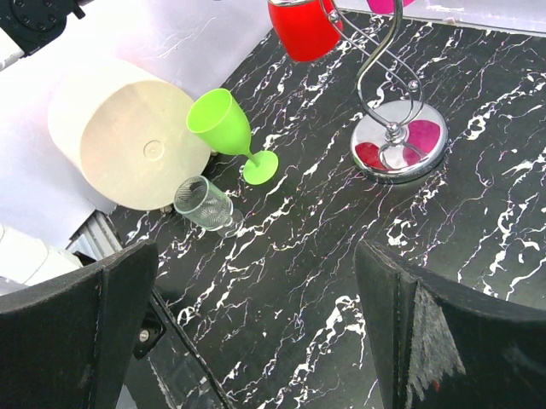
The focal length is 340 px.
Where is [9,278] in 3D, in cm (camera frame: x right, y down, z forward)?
(-34.7, 9.3, 43.7)

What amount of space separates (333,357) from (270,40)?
2.361ft

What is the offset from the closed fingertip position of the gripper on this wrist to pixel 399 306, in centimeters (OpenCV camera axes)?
(4.6, 1.3, -4.9)

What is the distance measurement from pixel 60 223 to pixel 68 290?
0.824m

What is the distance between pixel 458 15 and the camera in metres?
0.582

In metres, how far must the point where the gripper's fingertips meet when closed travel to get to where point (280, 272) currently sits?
0.376

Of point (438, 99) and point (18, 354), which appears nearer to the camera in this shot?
point (18, 354)

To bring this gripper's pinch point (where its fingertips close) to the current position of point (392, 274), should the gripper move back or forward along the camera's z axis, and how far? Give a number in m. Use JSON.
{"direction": "back", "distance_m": 0.044}

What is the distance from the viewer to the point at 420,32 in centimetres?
61.0

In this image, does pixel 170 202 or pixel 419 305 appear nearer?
pixel 419 305

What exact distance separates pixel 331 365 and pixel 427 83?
1.520 feet

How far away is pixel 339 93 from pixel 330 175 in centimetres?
18.2

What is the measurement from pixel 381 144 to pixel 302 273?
22.9 centimetres

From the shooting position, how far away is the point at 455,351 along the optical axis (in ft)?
0.235

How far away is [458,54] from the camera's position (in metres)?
0.550

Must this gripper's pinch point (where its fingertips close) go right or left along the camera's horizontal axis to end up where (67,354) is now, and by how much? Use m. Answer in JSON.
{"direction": "left", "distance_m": 0.042}

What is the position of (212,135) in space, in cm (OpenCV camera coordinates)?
(-9.1, -10.6, 49.6)

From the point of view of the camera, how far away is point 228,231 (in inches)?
22.41

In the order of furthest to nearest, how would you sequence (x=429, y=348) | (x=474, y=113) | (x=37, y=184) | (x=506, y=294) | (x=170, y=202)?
(x=37, y=184) → (x=170, y=202) → (x=474, y=113) → (x=506, y=294) → (x=429, y=348)

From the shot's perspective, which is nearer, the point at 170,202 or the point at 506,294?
the point at 506,294

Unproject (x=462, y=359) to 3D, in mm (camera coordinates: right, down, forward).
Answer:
(39, 32, 69)

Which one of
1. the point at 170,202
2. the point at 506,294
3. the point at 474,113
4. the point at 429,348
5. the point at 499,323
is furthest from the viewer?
the point at 170,202

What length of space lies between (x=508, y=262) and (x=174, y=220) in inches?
21.99

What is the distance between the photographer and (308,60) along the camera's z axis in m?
0.447

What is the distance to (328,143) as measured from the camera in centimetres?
58.7

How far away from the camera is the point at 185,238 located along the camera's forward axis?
642 mm

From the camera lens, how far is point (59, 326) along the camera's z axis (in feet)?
0.251
